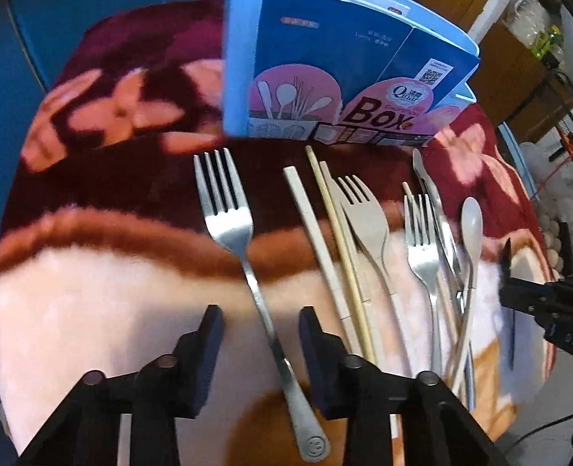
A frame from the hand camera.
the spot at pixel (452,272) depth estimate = 15.3 centimetres
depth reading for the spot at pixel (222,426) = 9.8 centimetres
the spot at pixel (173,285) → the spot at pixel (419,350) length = 14.7 centimetres
